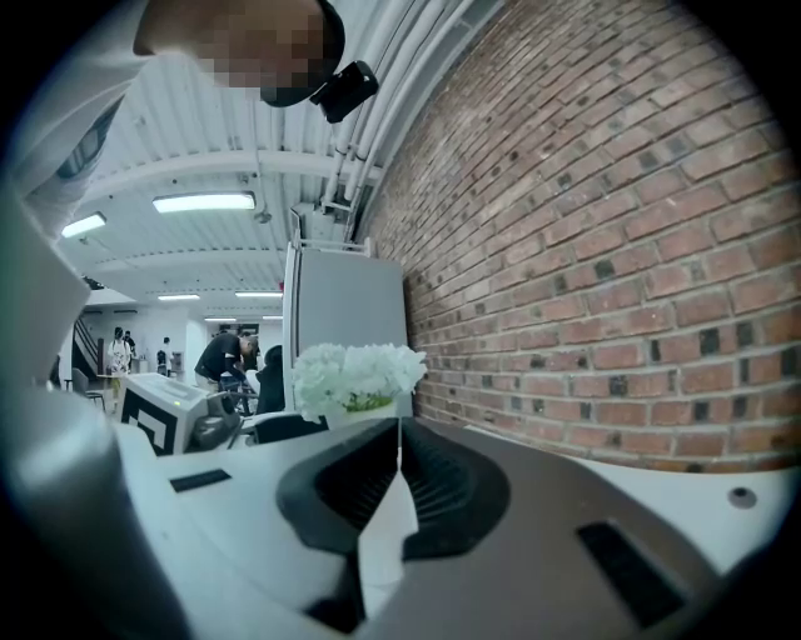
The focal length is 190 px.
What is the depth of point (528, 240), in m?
0.420
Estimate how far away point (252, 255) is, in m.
2.669
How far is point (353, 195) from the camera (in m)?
1.532
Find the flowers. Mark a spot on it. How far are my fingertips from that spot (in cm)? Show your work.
Where the fingertips would meet: at (390, 411), depth ≈ 10.7 cm
Flowers: at (358, 371), depth ≈ 13.7 cm
Ahead = object depth − fingertip depth = 13.7 − 10.7 = 3.0 cm
Right of the fingertips ≈ -2.6 cm
Down from the fingertips ≈ -1.6 cm
Straight-line distance = √(ahead² + right² + down²) = √(3.0² + (-2.6)² + (-1.6)²) = 4.3 cm
